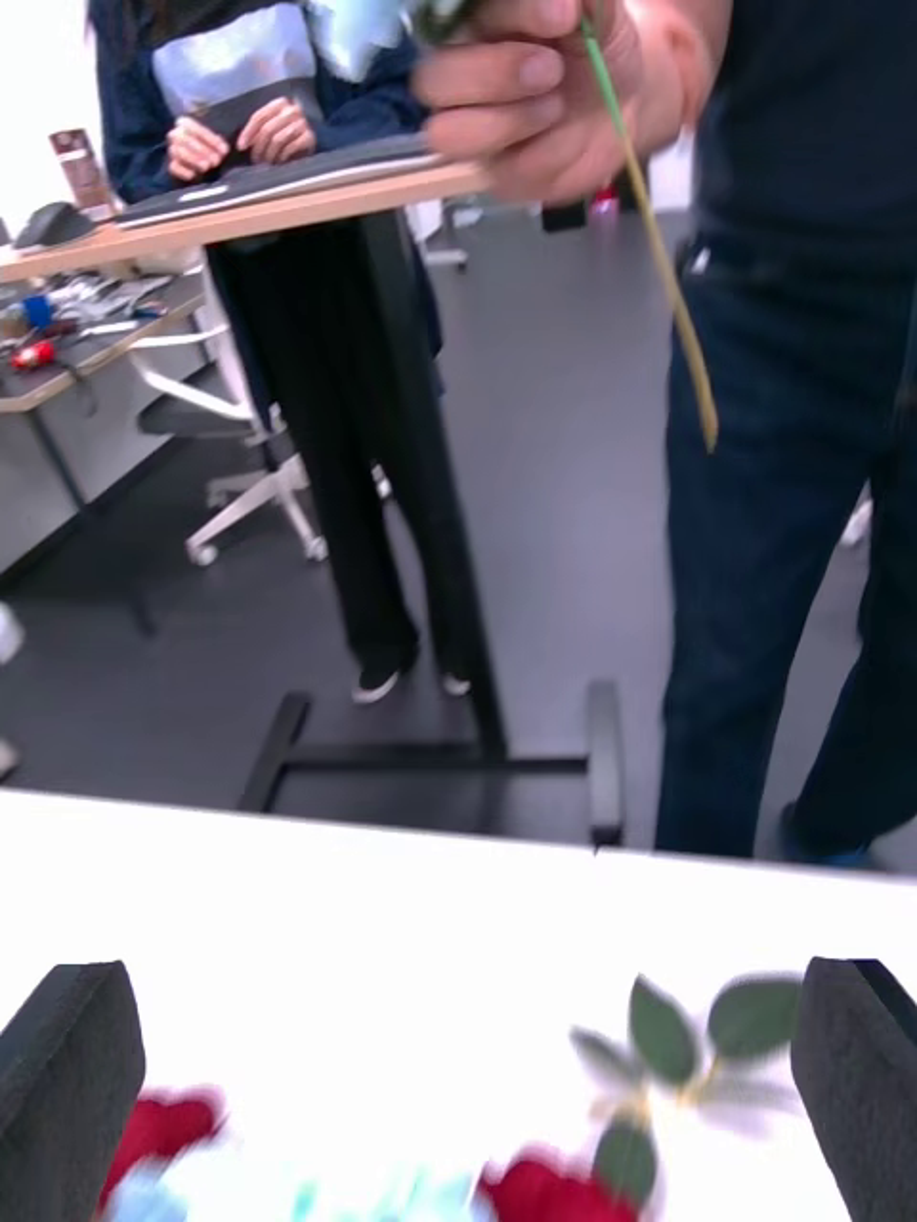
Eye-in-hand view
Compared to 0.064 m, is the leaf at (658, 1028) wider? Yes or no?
no
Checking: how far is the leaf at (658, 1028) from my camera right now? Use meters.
0.394
